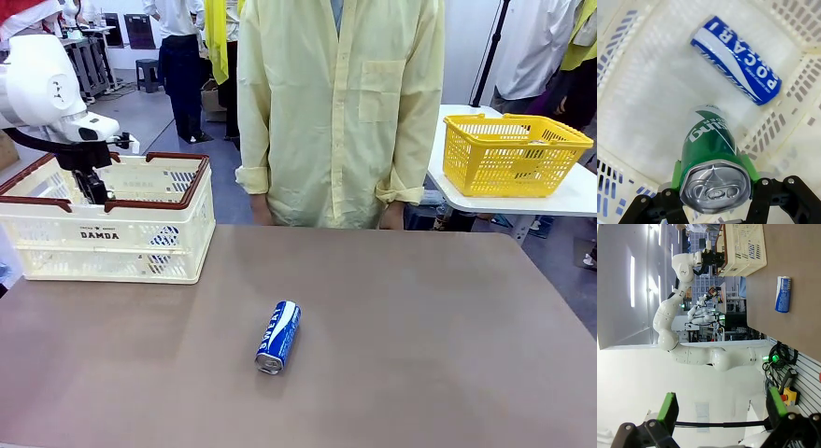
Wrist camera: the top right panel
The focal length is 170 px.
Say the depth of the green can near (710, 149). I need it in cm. 11.7cm
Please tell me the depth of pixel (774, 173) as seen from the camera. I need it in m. 0.175m
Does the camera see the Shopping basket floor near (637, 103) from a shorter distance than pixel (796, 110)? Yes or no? no
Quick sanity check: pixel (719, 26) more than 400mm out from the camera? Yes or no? no
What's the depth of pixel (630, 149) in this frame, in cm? 27.0cm
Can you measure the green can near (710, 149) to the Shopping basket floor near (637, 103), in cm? 17.9cm
